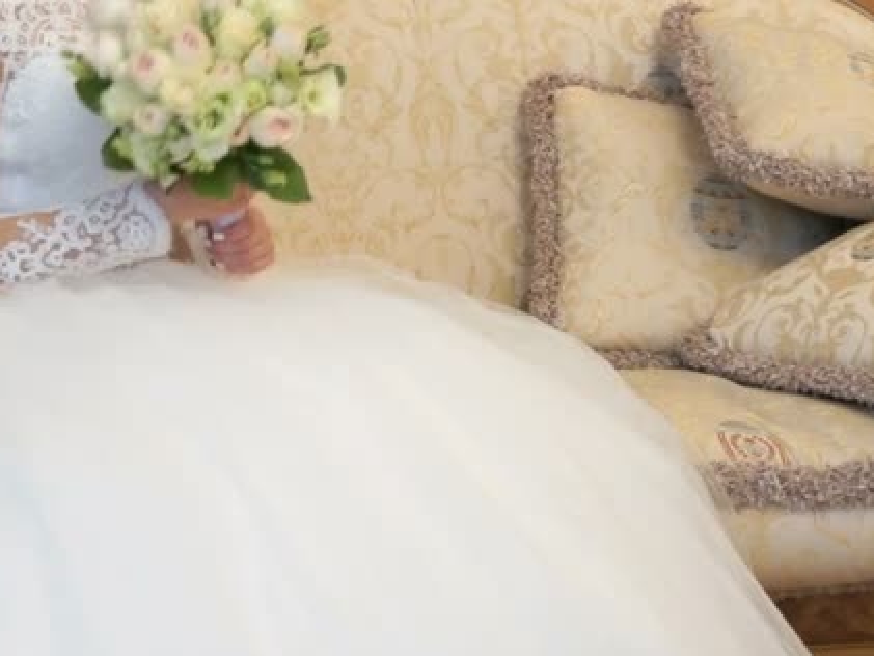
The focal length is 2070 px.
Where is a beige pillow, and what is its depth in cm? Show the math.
Pixel: (642, 221)
Endpoints: (526, 113), (721, 295)
Apparent span = √((721 − 526)² + (295 − 113)²) = 267 px
True span ≈ 38.0 cm
Depth = focal length × true span / apparent span = 2070 × 38.0 / 267 = 294.6 cm
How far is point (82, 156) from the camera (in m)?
2.45
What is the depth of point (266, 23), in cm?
214.3
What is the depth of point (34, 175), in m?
2.45
